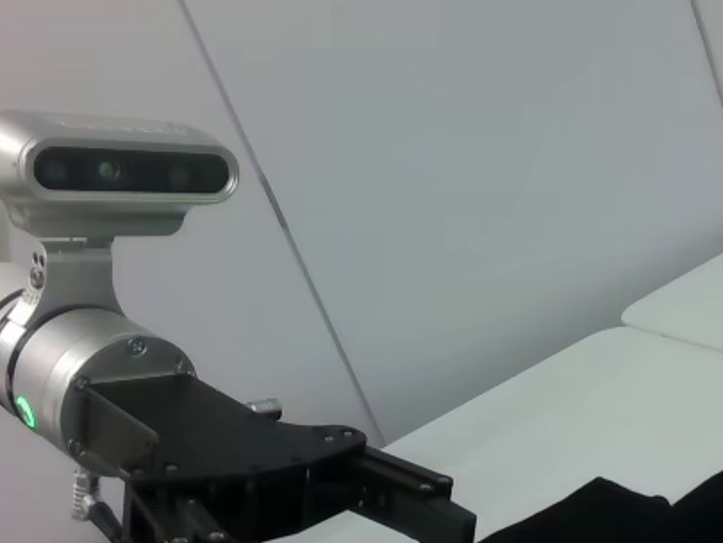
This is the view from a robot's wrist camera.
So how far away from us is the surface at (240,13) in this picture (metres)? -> 0.816 m
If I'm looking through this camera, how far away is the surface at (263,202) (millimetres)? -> 849 mm
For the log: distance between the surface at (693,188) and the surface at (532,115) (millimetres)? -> 167 mm
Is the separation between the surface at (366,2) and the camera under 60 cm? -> nope
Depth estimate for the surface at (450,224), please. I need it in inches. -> 34.9 in
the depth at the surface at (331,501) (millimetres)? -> 370 mm
